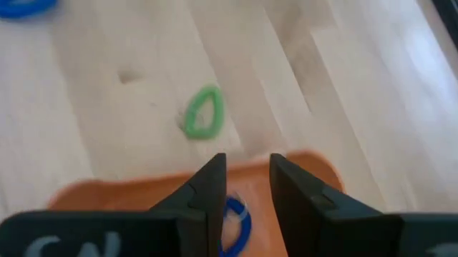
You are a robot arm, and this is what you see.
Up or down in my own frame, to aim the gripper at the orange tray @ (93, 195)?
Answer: down
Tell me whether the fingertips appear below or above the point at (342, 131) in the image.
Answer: below
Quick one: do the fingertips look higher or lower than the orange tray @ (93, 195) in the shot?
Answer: higher
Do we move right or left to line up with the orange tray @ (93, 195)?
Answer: left
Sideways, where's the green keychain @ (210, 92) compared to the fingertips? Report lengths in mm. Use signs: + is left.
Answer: +30
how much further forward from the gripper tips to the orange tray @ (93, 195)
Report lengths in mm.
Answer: 46
